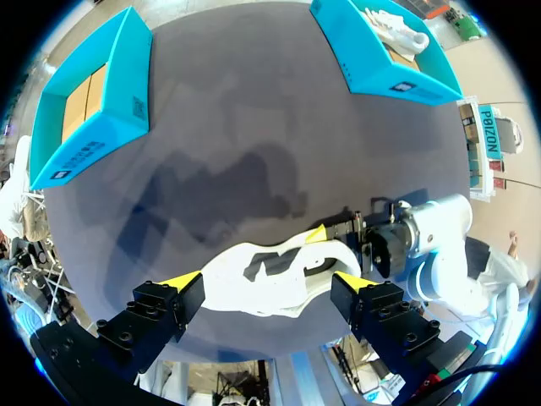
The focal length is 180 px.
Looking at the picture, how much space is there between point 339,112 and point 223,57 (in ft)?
0.835

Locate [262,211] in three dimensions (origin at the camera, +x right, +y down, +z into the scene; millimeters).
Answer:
(-12, 8, 313)

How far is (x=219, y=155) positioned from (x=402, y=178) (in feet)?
1.329

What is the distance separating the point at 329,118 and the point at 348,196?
15.5 centimetres

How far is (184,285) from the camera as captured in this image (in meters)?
0.088

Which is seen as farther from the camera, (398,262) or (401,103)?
(401,103)

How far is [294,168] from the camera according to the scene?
0.305 metres

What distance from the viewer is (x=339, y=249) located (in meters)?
0.255

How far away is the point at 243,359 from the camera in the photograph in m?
0.381

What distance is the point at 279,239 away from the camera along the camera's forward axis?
325mm

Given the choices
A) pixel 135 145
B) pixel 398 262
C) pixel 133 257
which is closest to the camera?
pixel 398 262

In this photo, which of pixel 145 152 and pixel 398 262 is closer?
pixel 398 262

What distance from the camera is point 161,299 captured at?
0.064m

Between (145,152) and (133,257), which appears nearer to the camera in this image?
(145,152)

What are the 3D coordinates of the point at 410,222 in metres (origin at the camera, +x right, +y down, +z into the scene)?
(0.251, 0.028, 0.244)

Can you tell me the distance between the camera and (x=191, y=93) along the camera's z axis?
0.849 feet

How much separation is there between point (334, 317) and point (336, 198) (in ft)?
1.027

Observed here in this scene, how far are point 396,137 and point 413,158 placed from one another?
8.0 centimetres

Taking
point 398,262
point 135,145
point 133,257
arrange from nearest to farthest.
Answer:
point 398,262 < point 135,145 < point 133,257

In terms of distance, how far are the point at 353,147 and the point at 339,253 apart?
20.5cm

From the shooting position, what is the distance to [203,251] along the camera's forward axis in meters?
0.314

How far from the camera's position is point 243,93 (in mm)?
271

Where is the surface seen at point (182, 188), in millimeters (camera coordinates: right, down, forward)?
(-154, -34, 289)
